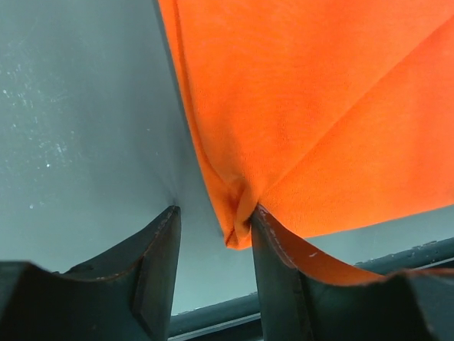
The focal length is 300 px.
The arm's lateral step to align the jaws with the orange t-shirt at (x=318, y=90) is 1.8 inches right.
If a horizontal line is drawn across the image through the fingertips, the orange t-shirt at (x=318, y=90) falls above it.
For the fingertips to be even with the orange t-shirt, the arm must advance 1.3 inches.
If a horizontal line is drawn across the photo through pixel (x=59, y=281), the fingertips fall above it.
